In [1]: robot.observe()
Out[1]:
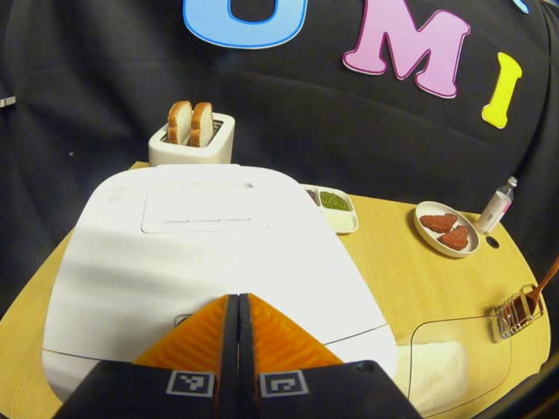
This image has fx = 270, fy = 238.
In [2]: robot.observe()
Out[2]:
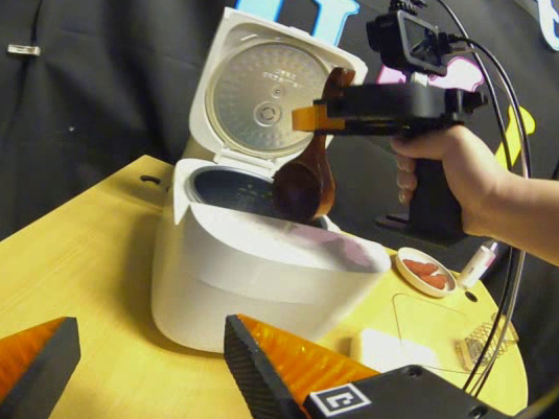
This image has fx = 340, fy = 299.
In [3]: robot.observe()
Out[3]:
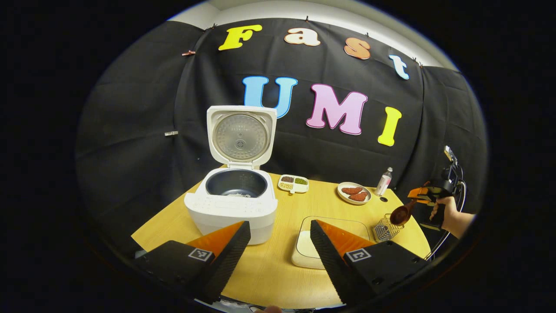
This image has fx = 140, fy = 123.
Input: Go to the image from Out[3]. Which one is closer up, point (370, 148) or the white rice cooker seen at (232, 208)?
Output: the white rice cooker seen at (232, 208)
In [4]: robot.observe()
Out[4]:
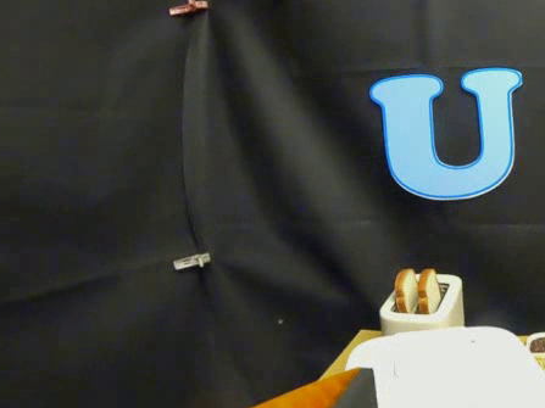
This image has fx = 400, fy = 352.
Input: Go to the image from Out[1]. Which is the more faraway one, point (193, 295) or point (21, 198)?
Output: point (21, 198)
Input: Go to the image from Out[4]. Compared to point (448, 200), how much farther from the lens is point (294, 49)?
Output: 138mm
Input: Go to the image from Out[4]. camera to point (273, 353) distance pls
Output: 1036mm
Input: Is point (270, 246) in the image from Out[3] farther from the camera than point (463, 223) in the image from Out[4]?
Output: no
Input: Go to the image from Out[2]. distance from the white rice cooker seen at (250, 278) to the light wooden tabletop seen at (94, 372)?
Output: 187mm
